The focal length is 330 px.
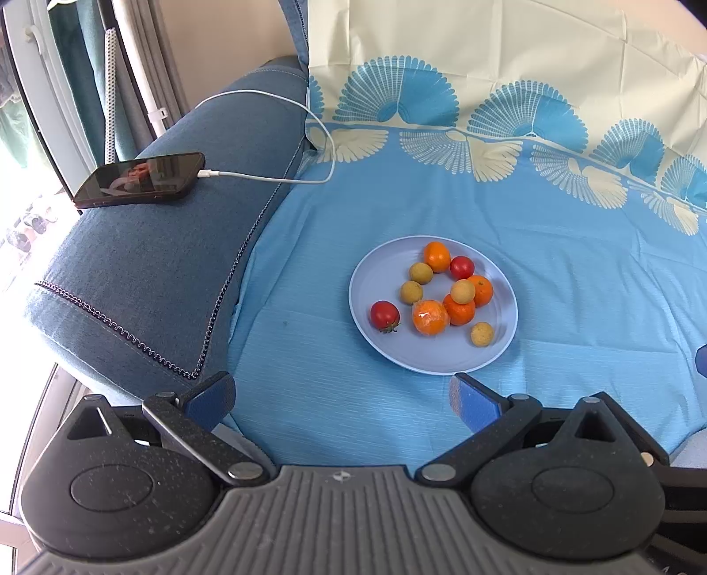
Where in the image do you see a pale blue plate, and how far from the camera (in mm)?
[442, 358], 331 mm

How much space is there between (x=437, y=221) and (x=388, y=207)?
0.079m

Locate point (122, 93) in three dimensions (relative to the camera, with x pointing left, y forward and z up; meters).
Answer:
(0.556, 0.564, 0.505)

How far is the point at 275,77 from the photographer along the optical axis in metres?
0.549

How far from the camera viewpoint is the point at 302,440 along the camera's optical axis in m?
0.287

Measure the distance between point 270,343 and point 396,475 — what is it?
30.7 centimetres

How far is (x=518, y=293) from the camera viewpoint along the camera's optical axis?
37.7 cm

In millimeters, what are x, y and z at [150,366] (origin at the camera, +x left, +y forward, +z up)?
(163, 237, -59)

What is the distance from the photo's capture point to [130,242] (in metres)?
0.255

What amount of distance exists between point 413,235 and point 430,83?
14.53 inches

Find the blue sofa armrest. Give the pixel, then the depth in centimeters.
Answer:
[146, 274], 25.2 centimeters

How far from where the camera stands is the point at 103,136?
0.632 meters

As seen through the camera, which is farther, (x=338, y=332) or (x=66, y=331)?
(x=338, y=332)

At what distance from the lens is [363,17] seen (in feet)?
1.557

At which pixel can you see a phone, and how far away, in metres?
(139, 179), 0.287 metres

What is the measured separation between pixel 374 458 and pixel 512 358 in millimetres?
180

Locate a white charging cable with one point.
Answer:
(207, 173)

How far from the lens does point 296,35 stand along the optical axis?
0.549 meters

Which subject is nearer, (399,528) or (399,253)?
(399,528)

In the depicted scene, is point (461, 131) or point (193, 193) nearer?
point (193, 193)

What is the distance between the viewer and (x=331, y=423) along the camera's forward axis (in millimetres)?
296
